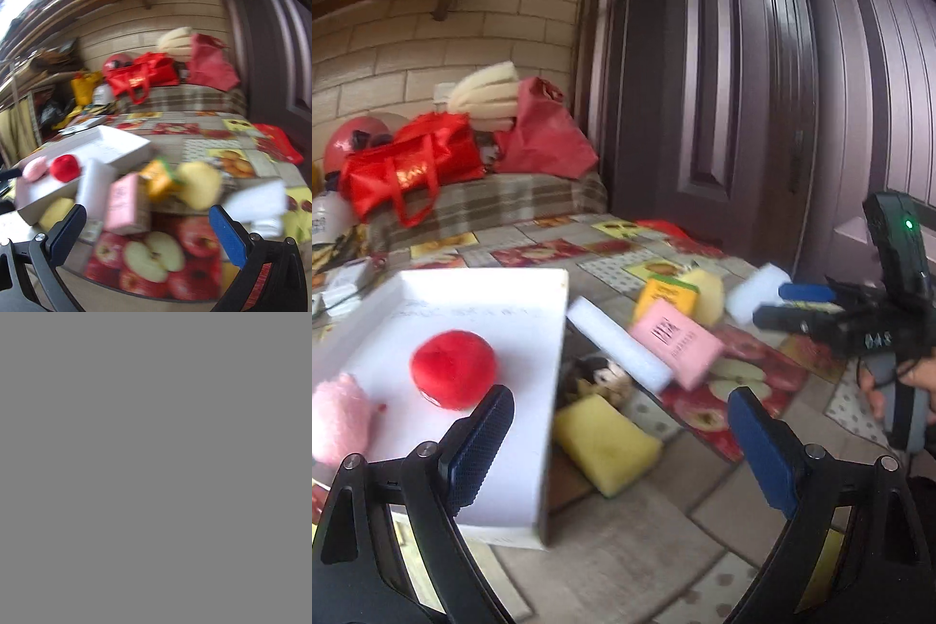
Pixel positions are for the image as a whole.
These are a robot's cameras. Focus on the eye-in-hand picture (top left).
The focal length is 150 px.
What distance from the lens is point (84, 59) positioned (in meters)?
1.008

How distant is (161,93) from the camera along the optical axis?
76.0cm

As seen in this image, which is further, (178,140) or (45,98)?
(45,98)

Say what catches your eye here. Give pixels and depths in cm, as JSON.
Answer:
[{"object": "pink packet", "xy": [123, 204], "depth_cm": 16.0}]

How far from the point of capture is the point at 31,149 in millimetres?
804

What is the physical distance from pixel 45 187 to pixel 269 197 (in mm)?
390

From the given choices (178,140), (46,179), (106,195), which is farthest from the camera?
(178,140)

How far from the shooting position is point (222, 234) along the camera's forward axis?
0.083m

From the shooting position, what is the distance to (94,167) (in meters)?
0.197

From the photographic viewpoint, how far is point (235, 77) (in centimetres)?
58.0

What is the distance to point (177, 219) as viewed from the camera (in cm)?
18.6

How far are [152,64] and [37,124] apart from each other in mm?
992

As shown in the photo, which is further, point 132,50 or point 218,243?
point 132,50

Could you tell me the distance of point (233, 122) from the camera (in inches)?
20.37

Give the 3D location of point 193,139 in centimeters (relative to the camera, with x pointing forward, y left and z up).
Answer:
(40.7, -10.6, 4.8)

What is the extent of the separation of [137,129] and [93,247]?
1.365ft

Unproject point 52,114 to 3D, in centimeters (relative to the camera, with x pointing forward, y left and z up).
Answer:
(91.2, 79.6, 33.2)

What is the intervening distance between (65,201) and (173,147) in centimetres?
27.7
